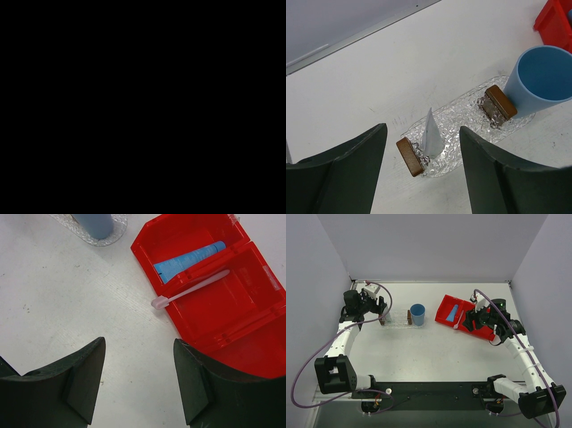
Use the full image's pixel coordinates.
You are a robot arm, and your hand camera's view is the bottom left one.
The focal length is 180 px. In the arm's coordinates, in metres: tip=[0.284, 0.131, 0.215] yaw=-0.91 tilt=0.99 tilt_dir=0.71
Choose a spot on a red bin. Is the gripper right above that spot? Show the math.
Red bin: pixel (232, 316)
Spot straight below the gripper: (148, 342)
Offset right in the picture ≈ 0.171 m
Offset up in the picture ≈ 0.052 m
Picture right, in the arm's axes = (cos(yaw), sin(yaw)) = (cos(-0.91), sin(-0.91)) = (0.614, -0.790)
Picture up, in the arm's axes = (-sin(yaw), cos(yaw)) = (0.790, 0.614)
Move = offset right × picture right + offset up × picture up = 0.171 × (0.614, -0.790) + 0.052 × (0.790, 0.614) = (0.146, -0.103) m
New position = tip + move = (0.284, 0.131) + (0.146, -0.103) = (0.430, 0.028) m
Distance to move = √(0.146² + (-0.103)²) = 0.179 m
Lined up (within 0.02 m)? 0.179 ≥ 0.02, so no
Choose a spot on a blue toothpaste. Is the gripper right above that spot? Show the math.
Blue toothpaste: pixel (190, 259)
Spot straight below the gripper: (148, 342)
Offset right in the picture ≈ 0.082 m
Offset up in the picture ≈ 0.157 m
Picture right, in the arm's axes = (cos(yaw), sin(yaw)) = (cos(-0.91), sin(-0.91)) = (0.614, -0.790)
Picture up, in the arm's axes = (-sin(yaw), cos(yaw)) = (0.790, 0.614)
Move = offset right × picture right + offset up × picture up = 0.082 × (0.614, -0.790) + 0.157 × (0.790, 0.614) = (0.174, 0.032) m
New position = tip + move = (0.284, 0.131) + (0.174, 0.032) = (0.458, 0.163) m
Distance to move = √(0.174² + 0.032²) = 0.177 m
Lined up (within 0.02 m)? 0.177 ≥ 0.02, so no
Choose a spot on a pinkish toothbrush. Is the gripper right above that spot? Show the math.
Pinkish toothbrush: pixel (192, 289)
Spot straight below the gripper: (148, 342)
Offset right in the picture ≈ 0.086 m
Offset up in the picture ≈ 0.099 m
Picture right, in the arm's axes = (cos(yaw), sin(yaw)) = (cos(-0.91), sin(-0.91)) = (0.614, -0.790)
Picture up, in the arm's axes = (-sin(yaw), cos(yaw)) = (0.790, 0.614)
Move = offset right × picture right + offset up × picture up = 0.086 × (0.614, -0.790) + 0.099 × (0.790, 0.614) = (0.131, -0.007) m
New position = tip + move = (0.284, 0.131) + (0.131, -0.007) = (0.415, 0.124) m
Distance to move = √(0.131² + (-0.007)²) = 0.131 m
Lined up (within 0.02 m)? 0.131 ≥ 0.02, so no
